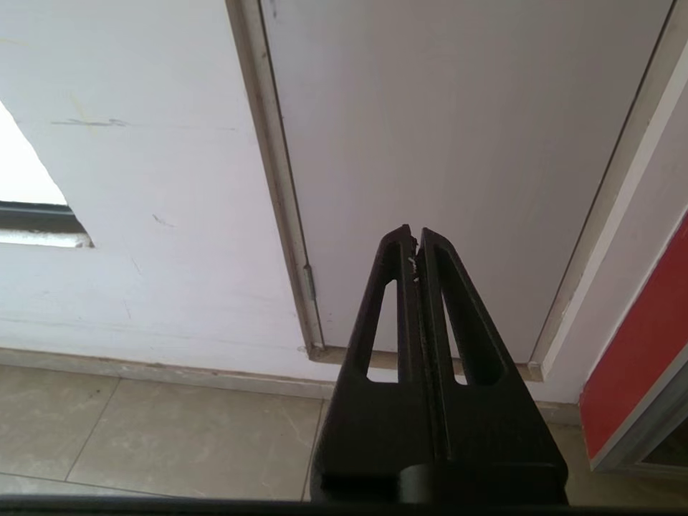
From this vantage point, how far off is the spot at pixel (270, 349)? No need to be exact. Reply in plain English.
The camera is 1.17 meters from the spot at pixel (270, 349).
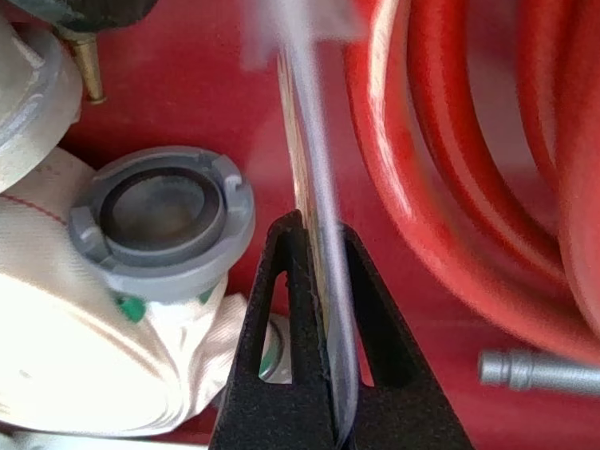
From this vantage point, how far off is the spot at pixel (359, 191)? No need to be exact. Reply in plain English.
The camera is 0.35 meters from the spot at pixel (359, 191).
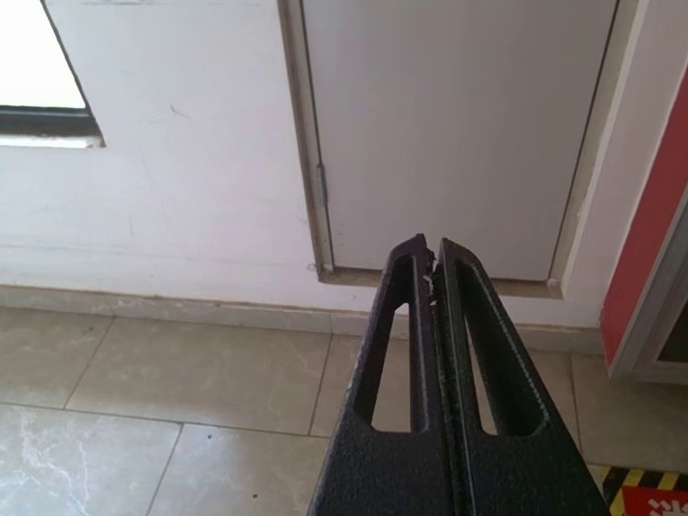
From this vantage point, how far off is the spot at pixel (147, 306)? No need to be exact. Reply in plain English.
The camera is 1.56 meters from the spot at pixel (147, 306).
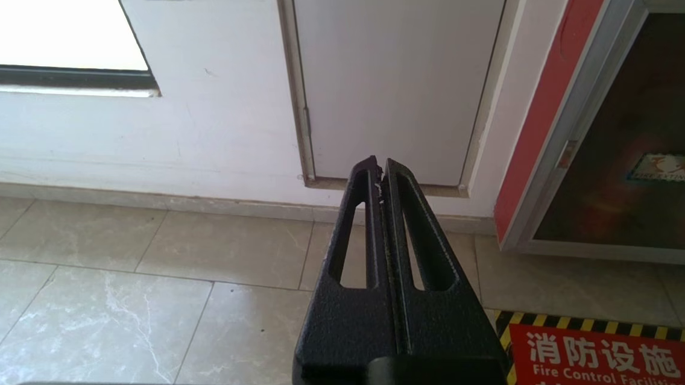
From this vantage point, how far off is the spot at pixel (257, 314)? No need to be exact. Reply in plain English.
The camera is 1.28 meters from the spot at pixel (257, 314).
